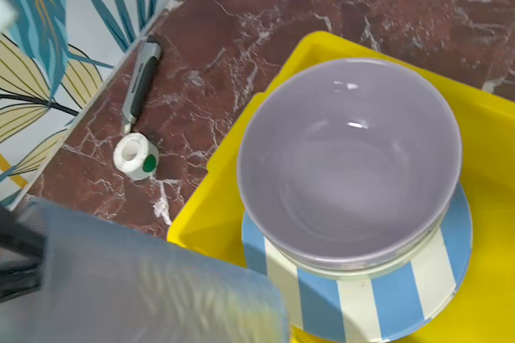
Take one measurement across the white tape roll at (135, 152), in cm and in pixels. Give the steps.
True size ≈ 6.2 cm
Edges: (118, 143), (155, 170)
Apparent size = √((155 − 118)² + (170 − 143)²) = 46 px
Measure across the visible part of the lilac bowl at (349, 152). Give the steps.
True size ≈ 15.6 cm
Edges: (291, 78), (411, 249)
Apparent size = √((411 − 291)² + (249 − 78)²) = 209 px
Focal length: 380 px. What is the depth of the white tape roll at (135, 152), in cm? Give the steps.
Depth = focal length × true size / apparent size = 380 × 6.2 / 46 = 51.2 cm
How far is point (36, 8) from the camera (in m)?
0.547
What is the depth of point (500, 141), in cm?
29.3
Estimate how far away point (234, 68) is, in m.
0.522
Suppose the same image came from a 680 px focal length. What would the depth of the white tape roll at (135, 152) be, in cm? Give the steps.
Depth = focal length × true size / apparent size = 680 × 6.2 / 46 = 91.7 cm
